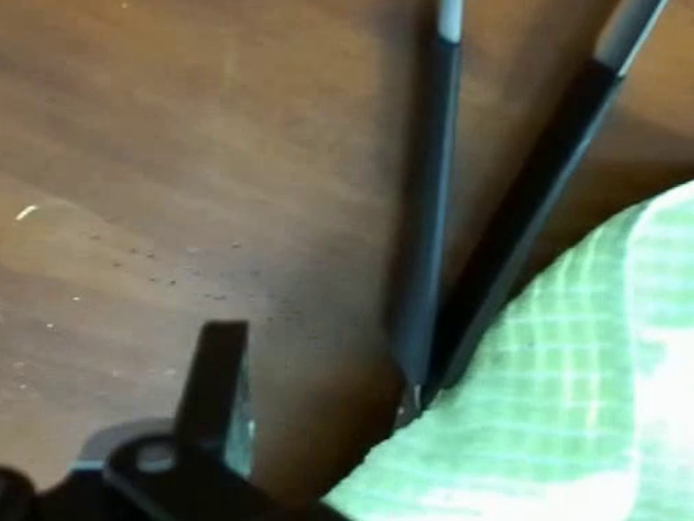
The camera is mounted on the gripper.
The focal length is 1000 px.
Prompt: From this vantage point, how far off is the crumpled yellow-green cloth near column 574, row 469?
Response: Approx. 13.2 inches

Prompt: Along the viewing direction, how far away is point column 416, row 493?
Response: Approx. 13.5 inches

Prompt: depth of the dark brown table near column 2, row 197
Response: Approx. 12.1 inches

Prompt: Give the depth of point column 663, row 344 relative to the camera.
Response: Approx. 13.8 inches

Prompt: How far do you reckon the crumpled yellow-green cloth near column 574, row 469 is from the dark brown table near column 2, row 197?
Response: Approx. 8.1 inches

